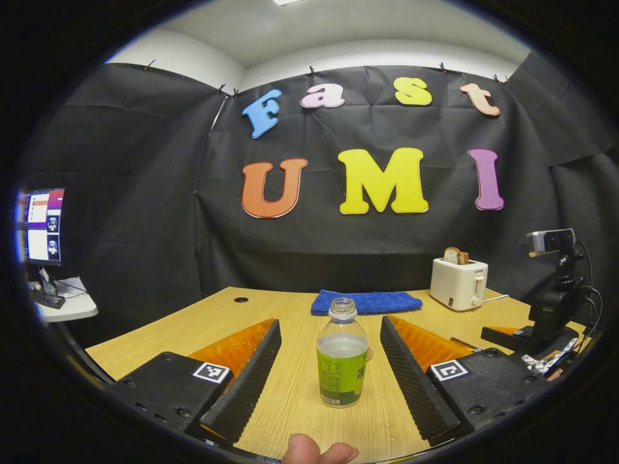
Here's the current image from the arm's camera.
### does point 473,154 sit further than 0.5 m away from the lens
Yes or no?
yes

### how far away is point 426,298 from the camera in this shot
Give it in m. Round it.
0.59 m

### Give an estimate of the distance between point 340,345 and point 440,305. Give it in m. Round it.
0.52 m

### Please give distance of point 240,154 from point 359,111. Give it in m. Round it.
0.59 m

